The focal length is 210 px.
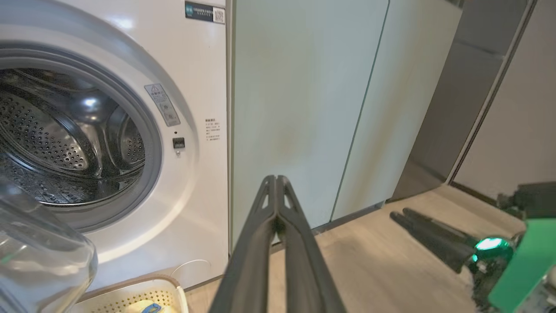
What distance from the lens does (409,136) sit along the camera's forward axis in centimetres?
81.5

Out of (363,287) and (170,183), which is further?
(363,287)

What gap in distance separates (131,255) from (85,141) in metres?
0.26

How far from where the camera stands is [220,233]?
20.52 inches

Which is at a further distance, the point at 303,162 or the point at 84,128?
the point at 303,162

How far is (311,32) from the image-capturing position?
1.426ft

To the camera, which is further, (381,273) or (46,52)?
(381,273)

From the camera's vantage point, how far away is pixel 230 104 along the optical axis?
409mm

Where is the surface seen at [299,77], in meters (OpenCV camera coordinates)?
(0.051, -0.161, 0.463)

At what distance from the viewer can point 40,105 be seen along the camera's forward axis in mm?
291

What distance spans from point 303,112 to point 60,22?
430mm

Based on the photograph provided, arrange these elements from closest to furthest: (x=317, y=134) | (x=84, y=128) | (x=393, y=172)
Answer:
(x=84, y=128) → (x=317, y=134) → (x=393, y=172)

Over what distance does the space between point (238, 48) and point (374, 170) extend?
0.64m

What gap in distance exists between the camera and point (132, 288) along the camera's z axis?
0.46 m

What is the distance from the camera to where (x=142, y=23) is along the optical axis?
302mm

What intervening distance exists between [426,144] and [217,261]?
944 millimetres

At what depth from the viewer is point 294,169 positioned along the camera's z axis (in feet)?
1.84

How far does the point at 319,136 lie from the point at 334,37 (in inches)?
9.17

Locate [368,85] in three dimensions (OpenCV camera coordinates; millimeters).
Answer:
(252, -182, 586)

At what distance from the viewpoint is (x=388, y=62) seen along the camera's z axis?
1.945 feet

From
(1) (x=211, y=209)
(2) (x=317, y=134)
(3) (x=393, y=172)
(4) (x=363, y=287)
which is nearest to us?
(1) (x=211, y=209)

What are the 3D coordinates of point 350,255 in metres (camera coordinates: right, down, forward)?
(0.307, 0.433, 0.888)

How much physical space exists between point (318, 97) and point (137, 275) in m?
0.57
